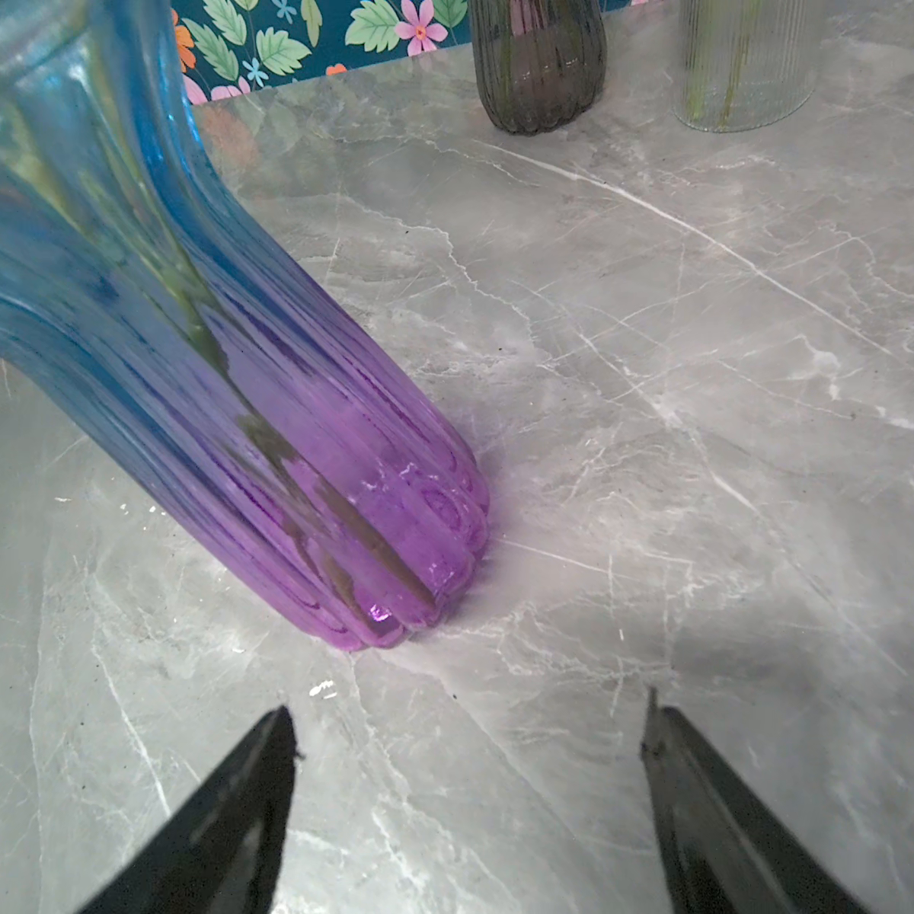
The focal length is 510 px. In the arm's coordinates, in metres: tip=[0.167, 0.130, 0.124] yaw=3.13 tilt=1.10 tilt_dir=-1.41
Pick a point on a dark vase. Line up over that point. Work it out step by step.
Dark vase: pixel (540, 71)
Going straight down, the gripper lands at: (566, 775)
Offset right in the image ≈ 0.036 m, ignoring height (the point only appears left of the landing spot because of the viewpoint)
Offset up in the image ≈ 0.410 m
Image right, in the arm's axes = (cos(yaw), sin(yaw)) = (cos(3.13), sin(3.13)) = (-1.000, 0.012)
Image up, in the arm's axes = (-sin(yaw), cos(yaw)) = (-0.012, -1.000)
Move = offset right × image right + offset up × image up = 0.036 × (-1.000, 0.012) + 0.410 × (-0.012, -1.000) = (-0.041, -0.410) m
Goal = tip + move = (0.167, 0.130) + (-0.041, -0.410) = (0.126, -0.280) m
Distance to move = √((-0.041)² + (-0.410)²) = 0.412 m
Already lined up (within 0.02 m)? 0.412 ≥ 0.02, so no
